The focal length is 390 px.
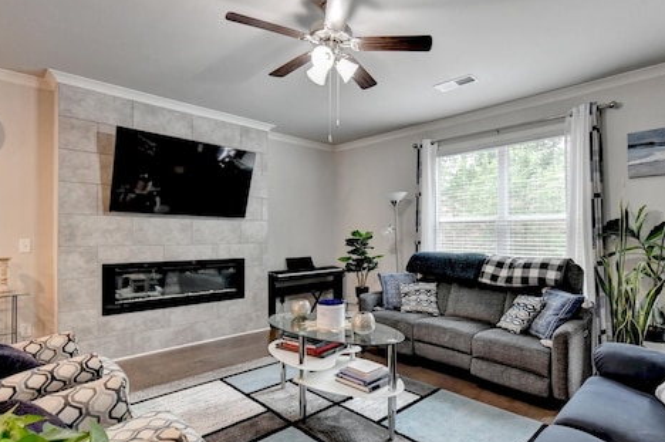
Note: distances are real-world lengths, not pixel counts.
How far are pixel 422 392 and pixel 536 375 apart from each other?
835mm

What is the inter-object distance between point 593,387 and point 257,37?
300cm

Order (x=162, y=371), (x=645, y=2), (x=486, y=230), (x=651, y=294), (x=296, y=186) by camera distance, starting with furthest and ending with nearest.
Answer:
(x=296, y=186)
(x=486, y=230)
(x=162, y=371)
(x=651, y=294)
(x=645, y=2)

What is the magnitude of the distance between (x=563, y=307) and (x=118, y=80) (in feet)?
14.0

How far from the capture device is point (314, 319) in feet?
9.67

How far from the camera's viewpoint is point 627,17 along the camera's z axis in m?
2.47

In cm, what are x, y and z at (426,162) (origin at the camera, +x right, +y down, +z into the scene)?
(118, -71, 476)

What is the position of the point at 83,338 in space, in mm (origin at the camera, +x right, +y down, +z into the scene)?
(-2300, 1105, 3672)

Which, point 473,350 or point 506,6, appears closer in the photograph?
point 506,6

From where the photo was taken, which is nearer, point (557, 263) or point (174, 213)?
point (557, 263)

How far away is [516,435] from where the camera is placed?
2.23 metres

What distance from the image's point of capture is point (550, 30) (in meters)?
2.65

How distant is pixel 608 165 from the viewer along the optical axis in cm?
342

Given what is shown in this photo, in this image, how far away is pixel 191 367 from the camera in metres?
3.58

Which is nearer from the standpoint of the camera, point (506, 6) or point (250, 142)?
point (506, 6)

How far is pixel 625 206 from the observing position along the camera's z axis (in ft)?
10.8

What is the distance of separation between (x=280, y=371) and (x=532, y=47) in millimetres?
3245

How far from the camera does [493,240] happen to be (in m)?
4.21

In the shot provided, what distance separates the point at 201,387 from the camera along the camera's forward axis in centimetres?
308

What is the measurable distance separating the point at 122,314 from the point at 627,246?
4.79 metres

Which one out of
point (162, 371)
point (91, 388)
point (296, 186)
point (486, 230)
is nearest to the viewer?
point (91, 388)

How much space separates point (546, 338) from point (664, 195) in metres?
1.67

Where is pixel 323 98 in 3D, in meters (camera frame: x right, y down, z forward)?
(-0.08, -1.25, 4.07)
